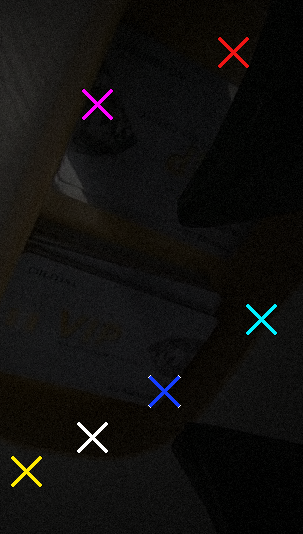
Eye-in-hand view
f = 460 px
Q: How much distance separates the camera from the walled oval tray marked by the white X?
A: 19.7cm
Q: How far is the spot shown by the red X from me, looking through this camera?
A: 16.7cm
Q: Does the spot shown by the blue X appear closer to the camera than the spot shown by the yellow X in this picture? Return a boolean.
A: True
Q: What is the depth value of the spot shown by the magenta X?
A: 16.1cm
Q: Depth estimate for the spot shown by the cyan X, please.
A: 18.1cm
